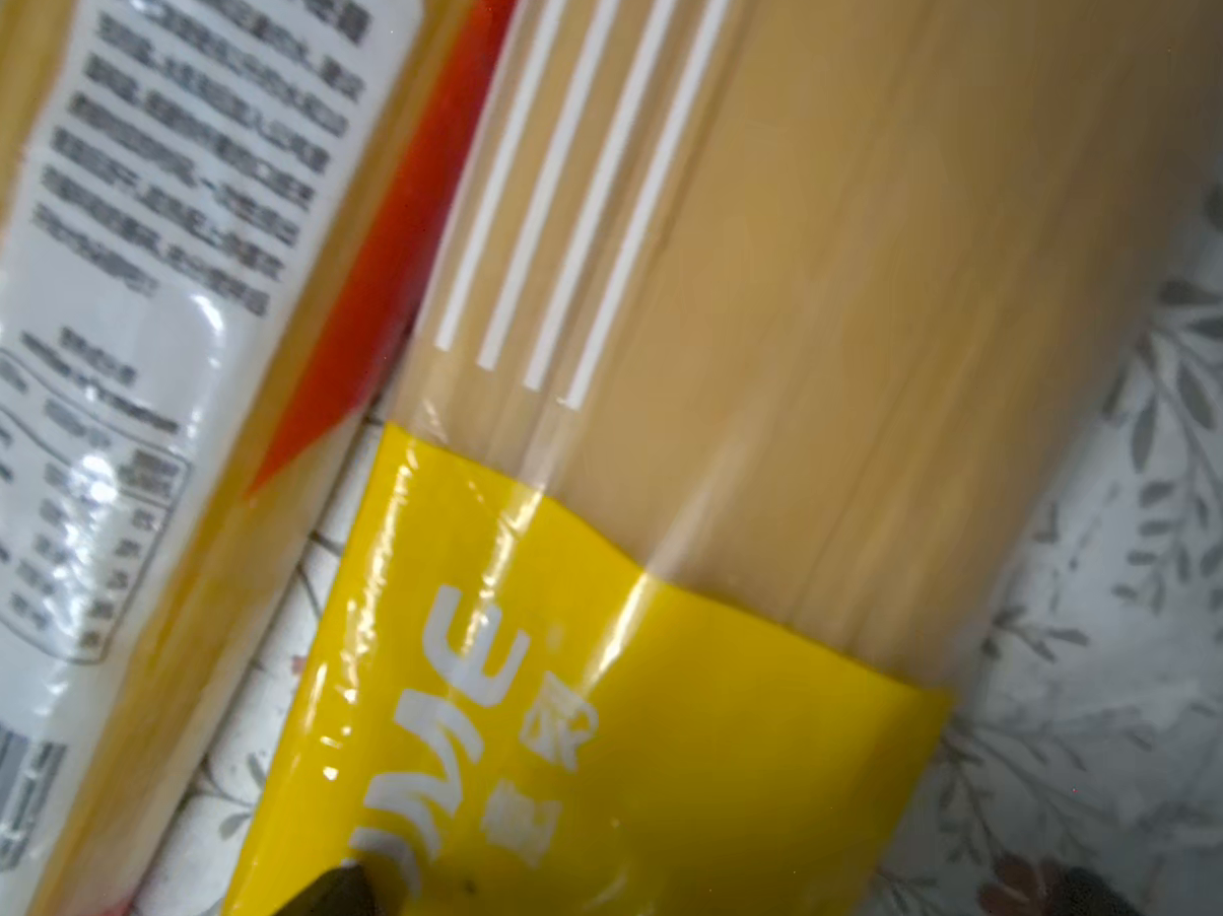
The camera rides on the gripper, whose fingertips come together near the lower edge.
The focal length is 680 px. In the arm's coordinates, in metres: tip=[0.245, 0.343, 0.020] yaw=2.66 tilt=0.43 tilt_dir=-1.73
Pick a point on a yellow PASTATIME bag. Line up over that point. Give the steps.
Yellow PASTATIME bag: at (606, 775)
Where the gripper would land: (702, 907)
Gap right in the image ≈ -0.009 m
Gap up in the image ≈ 0.022 m
Image right, in the arm's axes = (cos(yaw), sin(yaw)) = (cos(2.66), sin(2.66)) = (-0.886, 0.463)
Image up, in the arm's axes = (-sin(yaw), cos(yaw)) = (-0.463, -0.886)
Move = gap right · image right + gap up · image up = -0.009 · (-0.886, 0.463) + 0.022 · (-0.463, -0.886) = (-0.002, -0.024) m
New position = tip + move = (0.245, 0.343) + (-0.002, -0.024) = (0.243, 0.319) m
Distance to move = √((-0.002)² + (-0.024)²) = 0.024 m
Lined up before the move (within 0.02 m)? 0.024 ≥ 0.02, so no
